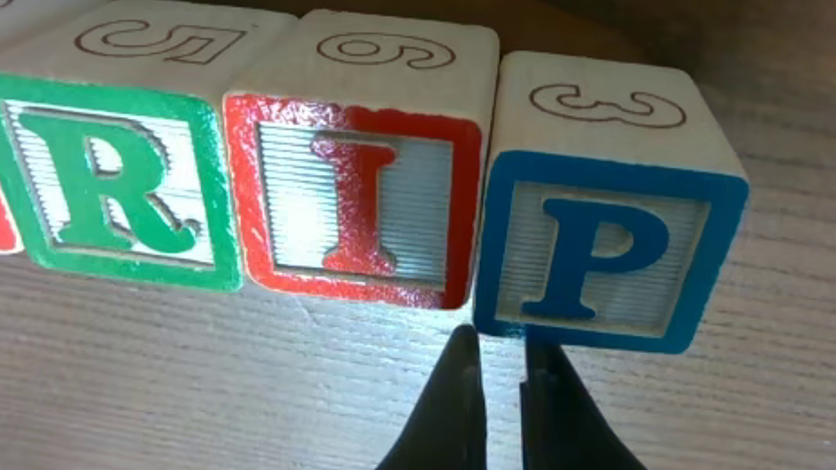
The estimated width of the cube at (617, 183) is 3 cm.
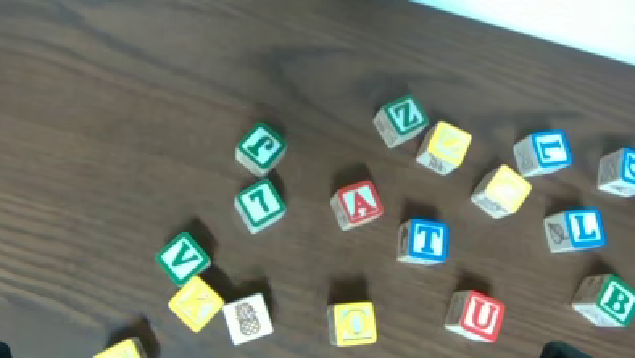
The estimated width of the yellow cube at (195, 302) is 3 cm.
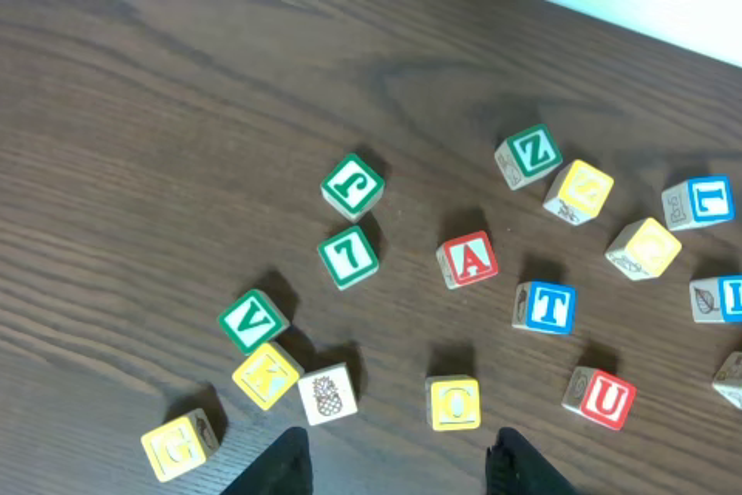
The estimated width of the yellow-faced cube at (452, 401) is 3 cm.
